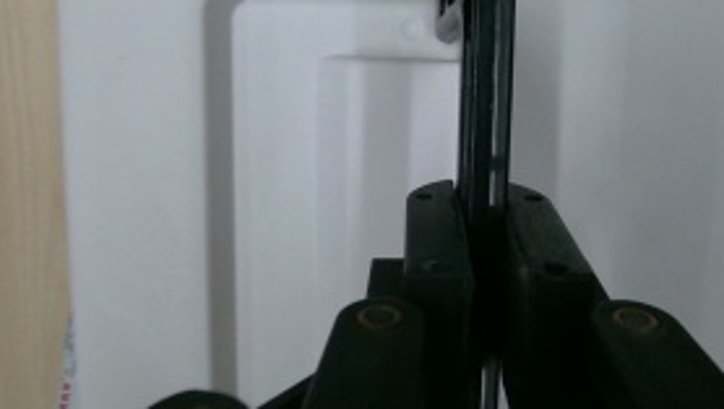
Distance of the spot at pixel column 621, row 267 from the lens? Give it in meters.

Depth: 0.157 m.

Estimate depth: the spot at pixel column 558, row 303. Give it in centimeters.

It's about 7.2 cm away.

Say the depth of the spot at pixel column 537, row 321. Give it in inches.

The depth is 2.9 in.

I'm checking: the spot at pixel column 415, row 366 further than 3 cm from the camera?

yes

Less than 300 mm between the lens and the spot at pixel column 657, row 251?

yes

